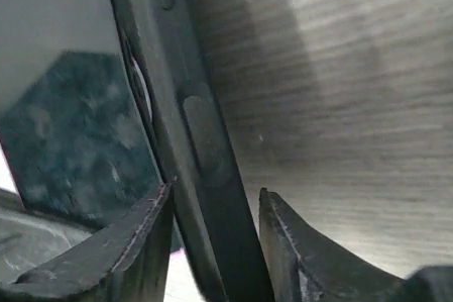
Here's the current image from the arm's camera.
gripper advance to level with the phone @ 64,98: 5.7 centimeters
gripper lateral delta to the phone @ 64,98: Left 6.7 centimeters
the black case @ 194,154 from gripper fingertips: 3.4 centimeters
